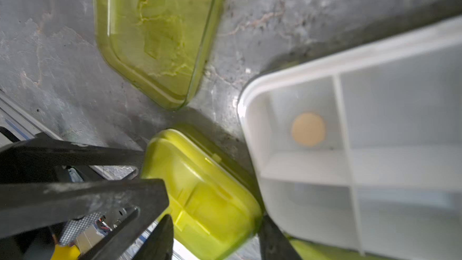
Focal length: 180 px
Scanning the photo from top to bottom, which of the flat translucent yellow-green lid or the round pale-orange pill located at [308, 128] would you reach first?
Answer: The flat translucent yellow-green lid.
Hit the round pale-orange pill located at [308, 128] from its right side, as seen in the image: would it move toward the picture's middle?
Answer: Yes.
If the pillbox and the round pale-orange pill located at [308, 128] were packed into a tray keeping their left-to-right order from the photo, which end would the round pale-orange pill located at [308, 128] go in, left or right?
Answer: Right.
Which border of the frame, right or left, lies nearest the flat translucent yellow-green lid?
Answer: Left.
